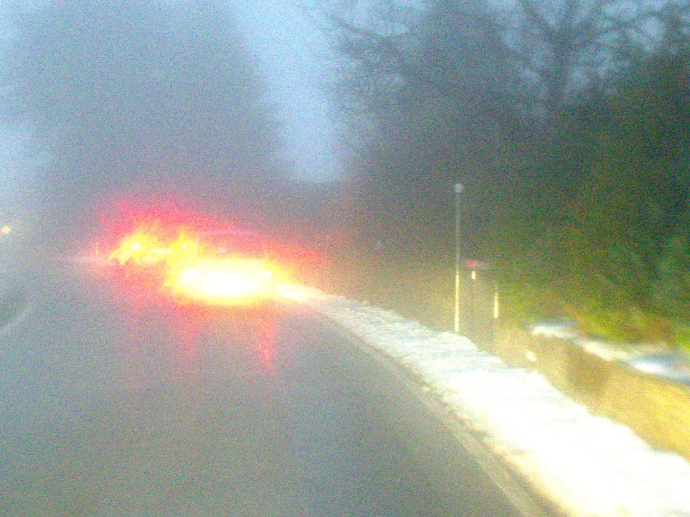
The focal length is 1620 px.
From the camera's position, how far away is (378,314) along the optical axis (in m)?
25.8

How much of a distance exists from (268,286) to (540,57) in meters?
11.8

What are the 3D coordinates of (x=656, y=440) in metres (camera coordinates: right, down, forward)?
(1.99, 1.16, 10.33)

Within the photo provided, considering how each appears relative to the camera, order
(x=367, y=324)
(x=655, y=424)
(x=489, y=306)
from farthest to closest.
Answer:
(x=367, y=324)
(x=489, y=306)
(x=655, y=424)

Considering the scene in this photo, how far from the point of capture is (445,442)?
38.7 ft

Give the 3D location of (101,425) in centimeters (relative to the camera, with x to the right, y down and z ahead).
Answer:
(-188, 128, 1246)

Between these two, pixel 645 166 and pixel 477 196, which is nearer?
pixel 645 166

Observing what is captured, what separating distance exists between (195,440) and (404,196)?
48.4 feet

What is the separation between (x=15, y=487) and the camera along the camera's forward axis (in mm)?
9609

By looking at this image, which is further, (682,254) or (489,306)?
(489,306)

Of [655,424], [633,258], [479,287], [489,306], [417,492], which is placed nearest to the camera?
[417,492]

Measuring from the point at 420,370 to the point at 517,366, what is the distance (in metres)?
1.17

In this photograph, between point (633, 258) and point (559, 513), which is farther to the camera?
point (633, 258)

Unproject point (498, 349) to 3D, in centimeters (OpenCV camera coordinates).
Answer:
(166, 98, 1747)

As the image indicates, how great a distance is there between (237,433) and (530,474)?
2.79 meters

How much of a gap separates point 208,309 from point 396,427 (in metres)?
14.7

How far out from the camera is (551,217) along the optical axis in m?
16.0

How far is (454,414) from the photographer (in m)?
13.6

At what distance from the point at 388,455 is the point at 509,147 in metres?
7.08

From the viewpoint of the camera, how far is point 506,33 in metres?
17.2

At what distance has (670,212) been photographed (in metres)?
11.7

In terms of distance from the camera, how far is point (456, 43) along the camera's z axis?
1736 centimetres

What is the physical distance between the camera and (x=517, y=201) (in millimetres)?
16738
